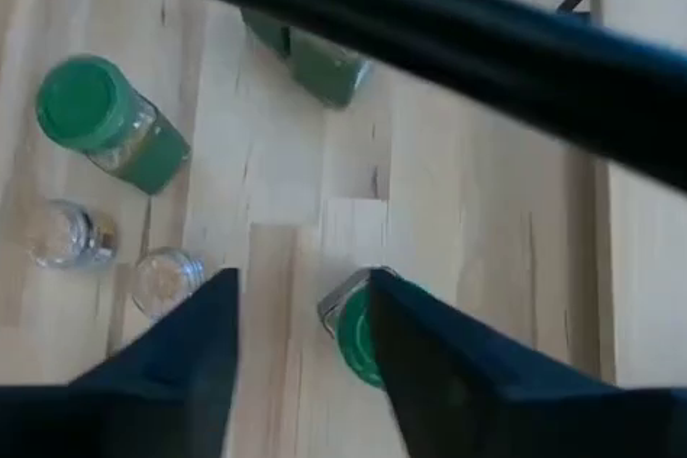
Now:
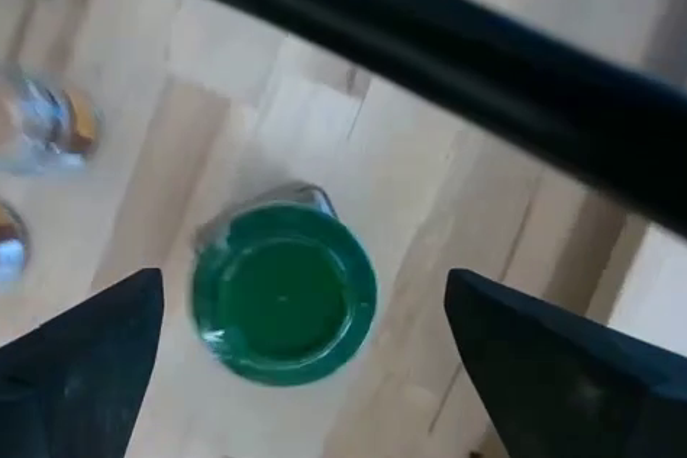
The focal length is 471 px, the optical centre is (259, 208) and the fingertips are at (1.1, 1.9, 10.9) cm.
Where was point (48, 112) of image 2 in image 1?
[195, 270]
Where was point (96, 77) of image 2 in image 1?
[204, 236]
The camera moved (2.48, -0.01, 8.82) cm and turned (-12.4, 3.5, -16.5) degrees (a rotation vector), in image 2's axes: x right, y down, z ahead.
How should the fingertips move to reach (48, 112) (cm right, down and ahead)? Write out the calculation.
Same point in image 1: (195, 270)
Lens distortion: small
Corrected for the turn = (195, 270) rotated by (12.4, -3.5, 16.5) degrees = (165, 144)
Disparity in x = 165 - 48 = 117 px
Pixels from centre = 165 - 259 = -94 px
Depth = (focal length * move right - pixels from centre * move ahead) / disparity = (471 * 2.48 - (-94) * 8.82) / 117 = (1168.08 - (-829.08)) / 117 = 1997.16 / 117 = 17.1 cm
Right of the camera = (x - centre x) * depth / focal length = (48 - 259) * 17.1 / 471 = -7.7 cm
Down from the camera = (y - centre y) * depth / focal length = (112 - 208) * 17.1 / 471 = -3.5 cm
From the fingertips = (right, down, depth) - fingertips = (-7.7, -3.5, 17.1) - (1.1, 1.9, 10.9) = (-8.8, -5.4, 6.2) cm
Would closing now pinch that exact spot? no
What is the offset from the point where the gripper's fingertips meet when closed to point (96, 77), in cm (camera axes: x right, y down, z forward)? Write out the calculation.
Same point in image 1: (204, 236)
Lens distortion: small
Corrected for the turn = (204, 236) rotated by (12.4, -3.5, 16.5) degrees = (183, 113)
Disparity in x = 183 - 96 = 87 px
Pixels from centre = 183 - 259 = -76 px
Depth = (focal length * move right - pixels from centre * move ahead) / disparity = (471 * 2.48 - (-76) * 8.82) / 87 = (1168.08 - (-670.32)) / 87 = 1838.4 / 87 = 21.1 cm
Right of the camera = (x - centre x) * depth / focal length = (96 - 259) * 21.1 / 471 = -7.3 cm
Down from the camera = (y - centre y) * depth / focal length = (77 - 208) * 21.1 / 471 = -5.9 cm
From the fingertips = (right, down, depth) - fingertips = (-7.3, -5.9, 21.1) - (1.1, 1.9, 10.9) = (-8.4, -7.8, 10.2) cm
Would closing now pinch that exact spot? no
